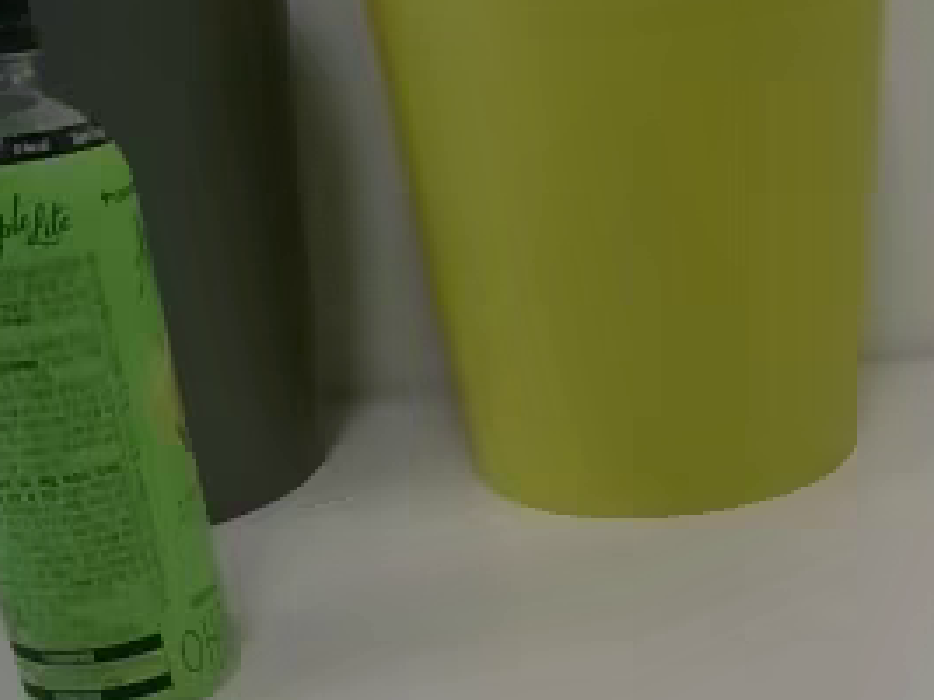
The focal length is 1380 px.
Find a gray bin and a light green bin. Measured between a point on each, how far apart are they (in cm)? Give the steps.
Gray bin: at (197, 218), depth ≈ 49.9 cm
Light green bin: at (641, 162), depth ≈ 45.0 cm
Difference in the image plane ≈ 15.9 cm
Depth difference = 49.9 − 45.0 = 4.9 cm
Distance = √(difference in the image plane² + depth difference²) = √(15.9² + 4.9²) = 16.6 cm
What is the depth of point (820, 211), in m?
0.480
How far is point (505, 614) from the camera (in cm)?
44.7
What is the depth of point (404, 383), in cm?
68.1
